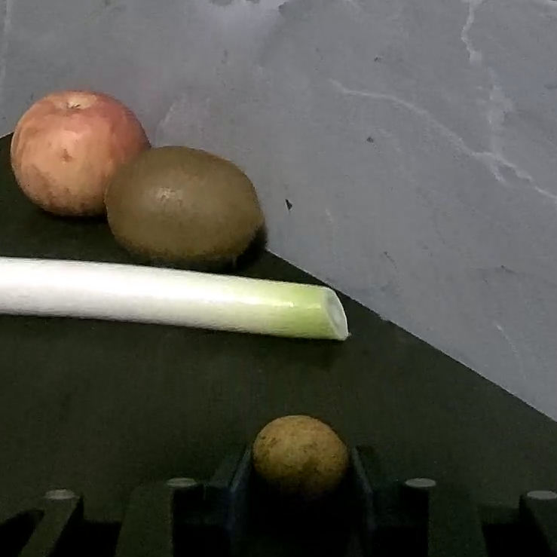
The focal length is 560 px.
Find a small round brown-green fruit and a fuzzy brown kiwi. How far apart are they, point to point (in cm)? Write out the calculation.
Small round brown-green fruit: at (299, 456), depth ≈ 14.8 cm
Fuzzy brown kiwi: at (182, 204), depth ≈ 20.9 cm
Offset in the image plane ≈ 9.3 cm
Depth offset = 20.9 − 14.8 = 6.1 cm
Distance = √(offset in the image plane² + depth offset²) = √(9.3² + 6.1²) = 11.1 cm
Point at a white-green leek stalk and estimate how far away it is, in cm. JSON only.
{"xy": [69, 298], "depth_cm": 19.7}
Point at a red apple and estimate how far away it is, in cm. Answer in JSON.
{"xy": [77, 151], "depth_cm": 22.3}
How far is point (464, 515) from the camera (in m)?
0.091
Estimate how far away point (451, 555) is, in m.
0.079
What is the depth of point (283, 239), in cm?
25.1
